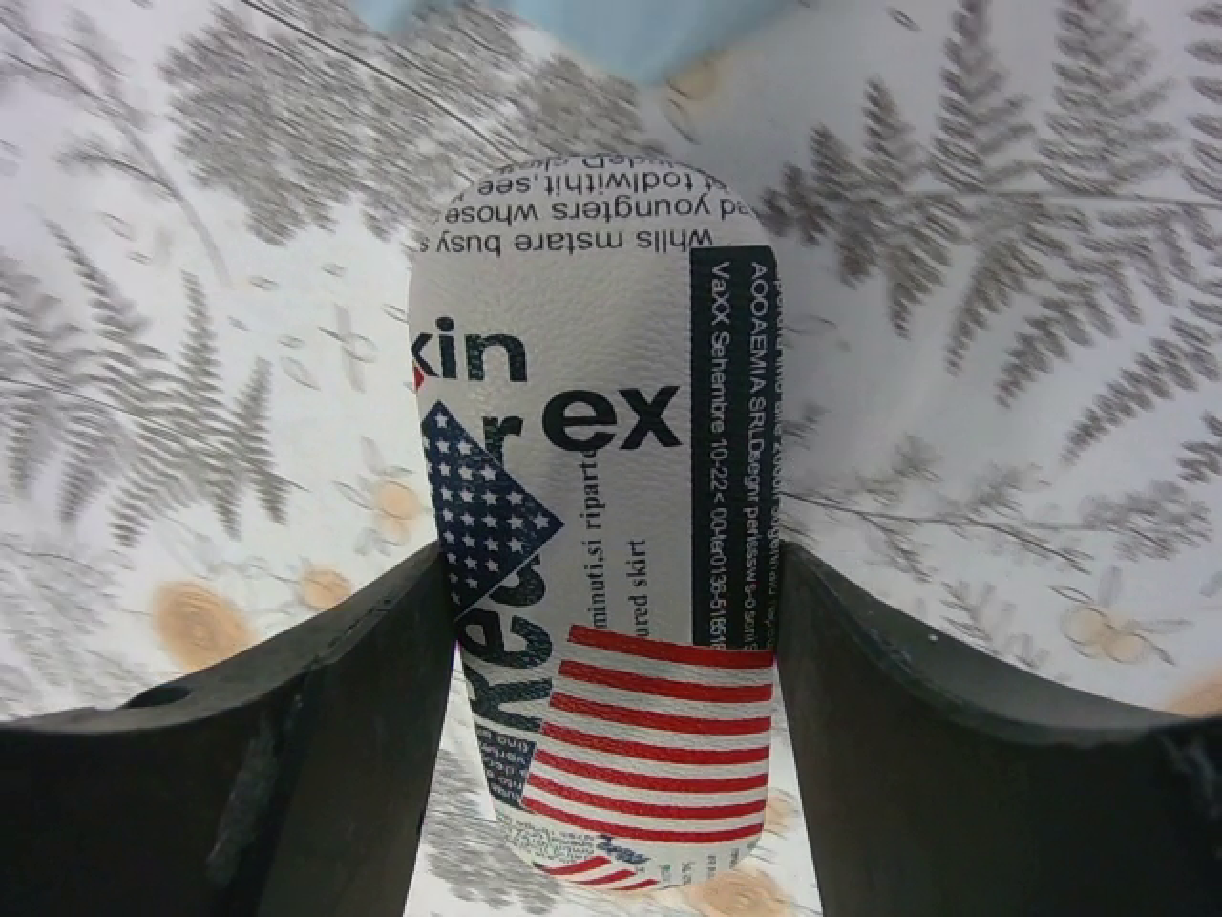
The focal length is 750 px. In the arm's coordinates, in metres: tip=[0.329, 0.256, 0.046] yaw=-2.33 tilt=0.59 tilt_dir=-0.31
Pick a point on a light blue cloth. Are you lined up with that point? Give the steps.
Light blue cloth: at (646, 39)
Going straight down, the gripper lands at: (609, 563)
Error right in the image ≈ 0.000 m
Error up in the image ≈ 0.097 m
Image right, in the arm's axes = (cos(yaw), sin(yaw)) = (cos(-2.33), sin(-2.33)) = (-0.688, -0.725)
Image up, in the arm's axes = (-sin(yaw), cos(yaw)) = (0.725, -0.688)
Move = error right · image right + error up · image up = 0.000 · (-0.688, -0.725) + 0.097 · (0.725, -0.688) = (0.070, -0.067) m
Target = tip + move = (0.329, 0.256) + (0.070, -0.067) = (0.399, 0.189) m
Distance to move = √(0.070² + (-0.067)²) = 0.097 m
Lined up (within 0.02 m)? 0.097 ≥ 0.02, so no
